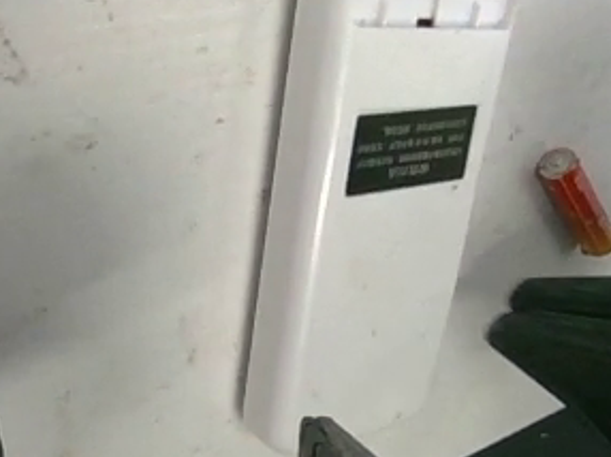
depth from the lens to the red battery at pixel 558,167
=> 25.3 centimetres
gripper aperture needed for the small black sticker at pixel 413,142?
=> 1.6 centimetres
